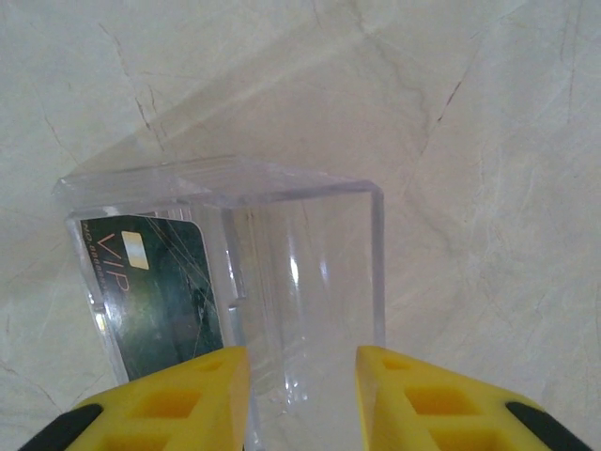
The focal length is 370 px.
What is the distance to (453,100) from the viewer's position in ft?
0.473

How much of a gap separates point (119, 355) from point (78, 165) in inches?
2.64

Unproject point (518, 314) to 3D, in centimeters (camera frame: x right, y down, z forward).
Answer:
(11.5, 4.5, 18.9)

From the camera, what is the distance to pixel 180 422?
0.193ft

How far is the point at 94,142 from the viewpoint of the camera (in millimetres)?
117

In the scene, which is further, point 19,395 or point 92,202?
point 19,395

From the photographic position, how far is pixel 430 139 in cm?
14.7

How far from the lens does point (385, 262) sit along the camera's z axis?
6.23 inches

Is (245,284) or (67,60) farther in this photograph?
(245,284)

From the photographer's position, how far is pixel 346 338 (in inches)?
6.43

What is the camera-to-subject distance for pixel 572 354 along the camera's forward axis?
0.690 feet

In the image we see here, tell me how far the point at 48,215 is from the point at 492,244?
180mm

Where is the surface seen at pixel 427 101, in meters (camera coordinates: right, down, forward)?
(0.051, -0.049, 0.142)

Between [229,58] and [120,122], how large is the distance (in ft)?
0.133

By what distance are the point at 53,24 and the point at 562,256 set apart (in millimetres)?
232

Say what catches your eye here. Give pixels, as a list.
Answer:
- clear box (310, 244)

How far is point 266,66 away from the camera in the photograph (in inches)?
4.85

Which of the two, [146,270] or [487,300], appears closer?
[146,270]
